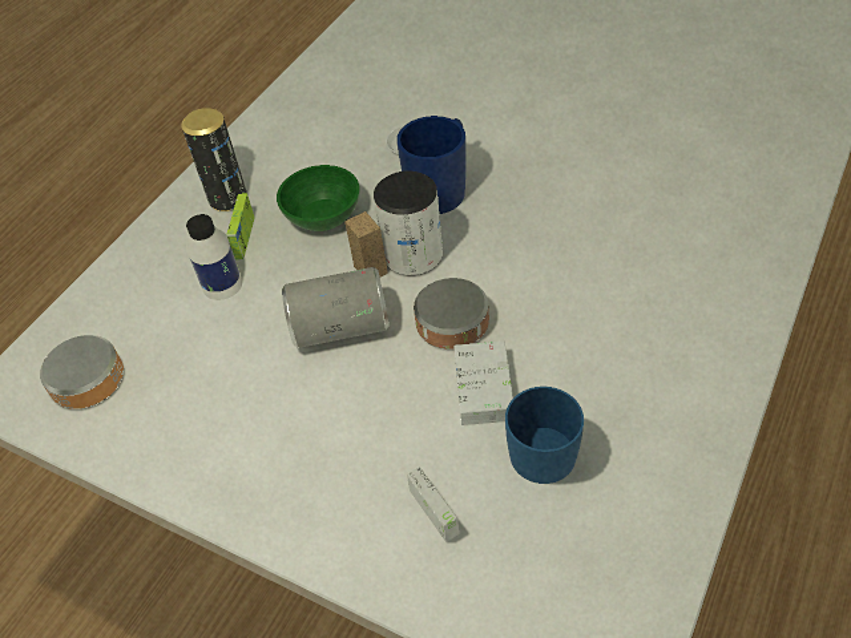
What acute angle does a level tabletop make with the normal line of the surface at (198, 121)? 90°
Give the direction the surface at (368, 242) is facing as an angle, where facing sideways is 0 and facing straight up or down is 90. 1°
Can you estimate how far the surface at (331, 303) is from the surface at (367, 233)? 10.3 cm
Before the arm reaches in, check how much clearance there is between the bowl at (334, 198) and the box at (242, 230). 4.0 cm
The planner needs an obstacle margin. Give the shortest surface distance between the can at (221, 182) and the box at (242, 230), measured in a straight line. 2.2 cm
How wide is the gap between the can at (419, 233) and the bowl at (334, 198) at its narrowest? 5.3 cm
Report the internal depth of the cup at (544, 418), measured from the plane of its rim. 6.5 cm
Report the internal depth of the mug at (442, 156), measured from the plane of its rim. 9.0 cm
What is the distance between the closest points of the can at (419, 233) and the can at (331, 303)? 4.0 cm
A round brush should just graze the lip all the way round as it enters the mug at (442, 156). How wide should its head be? 7.7 cm
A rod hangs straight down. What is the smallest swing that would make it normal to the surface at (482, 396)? 0°
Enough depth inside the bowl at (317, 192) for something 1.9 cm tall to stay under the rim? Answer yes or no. Yes
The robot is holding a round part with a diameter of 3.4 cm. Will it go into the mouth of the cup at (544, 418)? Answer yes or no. Yes
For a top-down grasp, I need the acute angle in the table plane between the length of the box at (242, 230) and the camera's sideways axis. 87°
